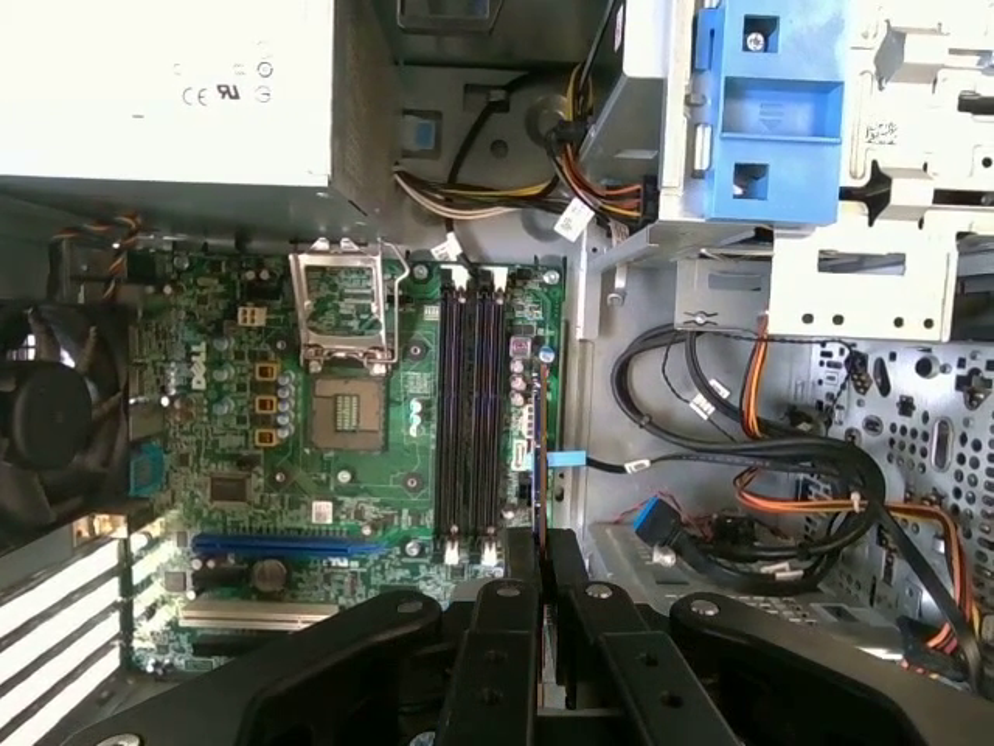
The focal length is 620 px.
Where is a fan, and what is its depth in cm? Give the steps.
Location: (64, 358)
Endpoints: (64, 306), (64, 522)
Apparent span = 522 − 306 = 216 px
Physical span ≈ 9.0 cm
Distance from the camera = focal length × physical span ÷ apparent span = 620 × 9.0 ÷ 216 = 25.8 cm
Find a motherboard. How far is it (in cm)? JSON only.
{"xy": [344, 462], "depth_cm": 34.7}
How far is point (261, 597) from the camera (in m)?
0.353
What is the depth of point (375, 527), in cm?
34.9
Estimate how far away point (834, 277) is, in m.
0.197
